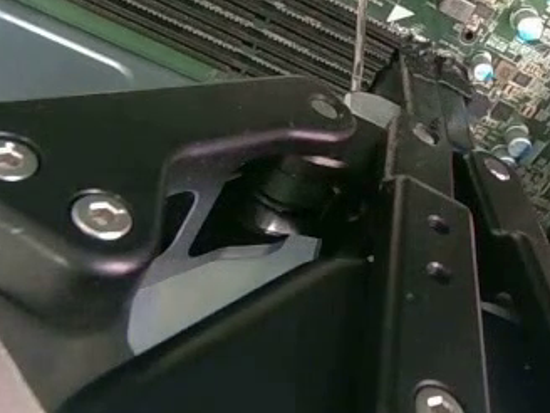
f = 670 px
the spot at pixel <129, 71> vs the spot at pixel <176, 106> nearer camera:
The spot at pixel <176, 106>
the spot at pixel <316, 183> vs the spot at pixel <436, 4> nearer camera:
The spot at pixel <316, 183>
the spot at pixel <371, 264> vs the spot at pixel <460, 380> nearer camera:
The spot at pixel <460, 380>
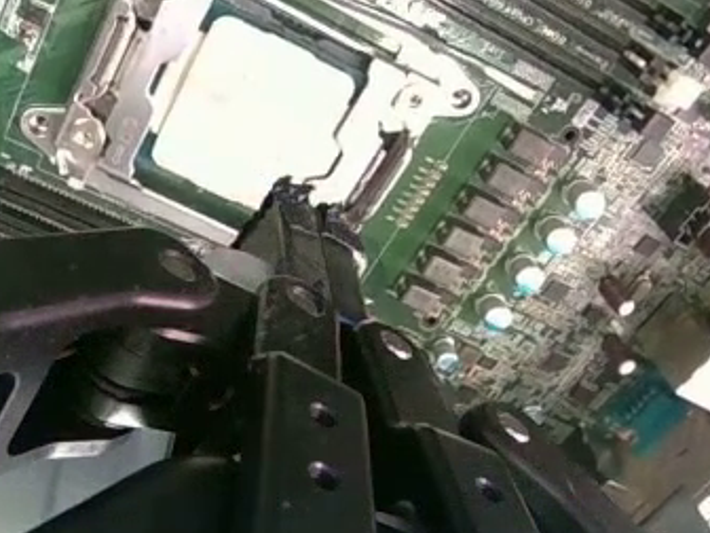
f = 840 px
the spot at pixel <487, 269> vs the spot at pixel <138, 373> nearer camera:
The spot at pixel <138, 373>
the spot at pixel <5, 240> vs the spot at pixel <438, 358> nearer camera:
The spot at pixel <5, 240>
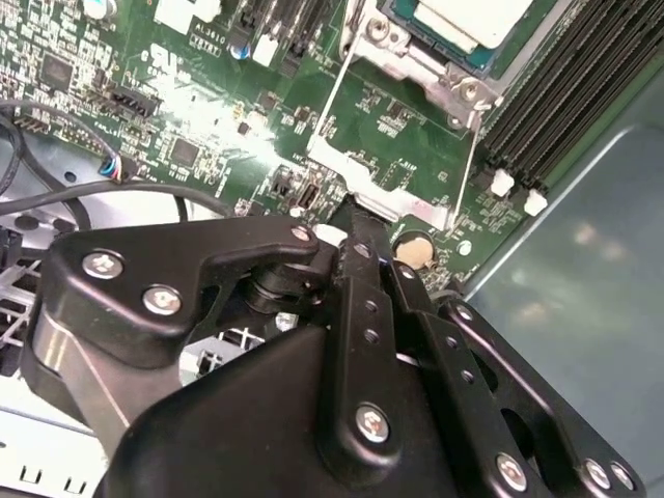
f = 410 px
the spot at pixel <371, 257> vs the spot at pixel <86, 270> nearer camera:
The spot at pixel <86, 270>
the spot at pixel <462, 42> vs the spot at pixel <509, 463> nearer camera:
The spot at pixel <509, 463>
